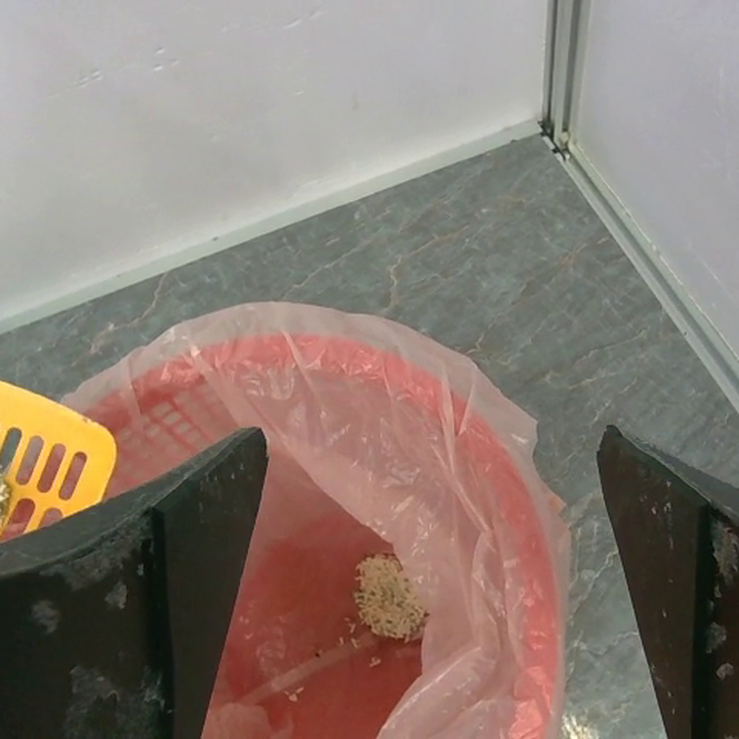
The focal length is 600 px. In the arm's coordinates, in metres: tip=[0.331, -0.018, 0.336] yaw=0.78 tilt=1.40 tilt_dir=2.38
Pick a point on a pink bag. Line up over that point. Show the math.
Pink bag: at (401, 454)
Where the gripper would land: (468, 554)
Offset right in the image ≈ -0.034 m
Offset up in the image ≈ 0.055 m
Image right, in the arm's axes = (cos(yaw), sin(yaw)) = (cos(0.78), sin(0.78)) = (0.711, 0.703)
Image up, in the arm's axes = (-sin(yaw), cos(yaw)) = (-0.703, 0.711)
Move = offset right × image right + offset up × image up = -0.034 × (0.711, 0.703) + 0.055 × (-0.703, 0.711) = (-0.063, 0.015) m
Target = tip + move = (0.331, -0.018) + (-0.063, 0.015) = (0.268, -0.003) m
Length of the move = √((-0.063)² + 0.015²) = 0.065 m
Already lined up (within 0.02 m)? 0.065 ≥ 0.02, so no
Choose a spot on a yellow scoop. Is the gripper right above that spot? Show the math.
Yellow scoop: at (56, 454)
Where the gripper would land: (468, 554)
Offset right in the image ≈ -0.155 m
Offset up in the image ≈ 0.030 m
Image right, in the arm's axes = (cos(yaw), sin(yaw)) = (cos(0.78), sin(0.78)) = (0.711, 0.703)
Image up, in the arm's axes = (-sin(yaw), cos(yaw)) = (-0.703, 0.711)
Move = offset right × image right + offset up × image up = -0.155 × (0.711, 0.703) + 0.030 × (-0.703, 0.711) = (-0.131, -0.088) m
Target = tip + move = (0.331, -0.018) + (-0.131, -0.088) = (0.200, -0.106) m
Length of the move = √((-0.131)² + (-0.088)²) = 0.158 m
Lined up (within 0.02 m)? 0.158 ≥ 0.02, so no
